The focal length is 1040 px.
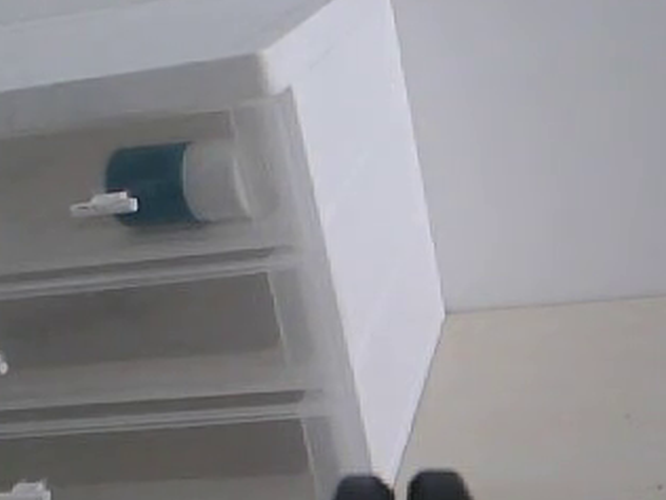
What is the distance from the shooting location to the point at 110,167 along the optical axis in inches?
18.53

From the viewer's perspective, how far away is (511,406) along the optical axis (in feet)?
1.926

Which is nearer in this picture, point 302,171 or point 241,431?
point 302,171

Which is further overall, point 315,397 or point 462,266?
point 462,266

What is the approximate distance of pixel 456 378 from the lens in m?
0.630

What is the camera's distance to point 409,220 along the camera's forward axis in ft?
2.088

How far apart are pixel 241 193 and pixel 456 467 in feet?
0.632

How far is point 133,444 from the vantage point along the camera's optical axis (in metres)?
0.523

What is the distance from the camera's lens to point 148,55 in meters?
0.460

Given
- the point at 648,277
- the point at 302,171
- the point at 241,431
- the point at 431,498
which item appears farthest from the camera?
the point at 648,277

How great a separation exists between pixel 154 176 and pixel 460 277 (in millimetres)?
299

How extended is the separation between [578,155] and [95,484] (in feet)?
1.145

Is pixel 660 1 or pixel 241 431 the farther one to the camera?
pixel 660 1

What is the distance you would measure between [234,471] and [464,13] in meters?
0.310

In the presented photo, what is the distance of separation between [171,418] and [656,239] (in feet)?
1.119

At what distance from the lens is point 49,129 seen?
453 millimetres

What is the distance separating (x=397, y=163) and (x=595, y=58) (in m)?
0.138

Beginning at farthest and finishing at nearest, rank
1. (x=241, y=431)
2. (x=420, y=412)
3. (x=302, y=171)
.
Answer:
1. (x=420, y=412)
2. (x=241, y=431)
3. (x=302, y=171)

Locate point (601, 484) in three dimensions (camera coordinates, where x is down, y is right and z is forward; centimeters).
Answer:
(11.4, 13.1, 49.8)

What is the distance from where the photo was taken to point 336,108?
1.644 ft

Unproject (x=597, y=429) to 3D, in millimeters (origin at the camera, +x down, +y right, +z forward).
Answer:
(96, 141, 545)

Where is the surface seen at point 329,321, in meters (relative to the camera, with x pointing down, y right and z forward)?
(0.033, -0.001, 0.473)

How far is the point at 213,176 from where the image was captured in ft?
1.488
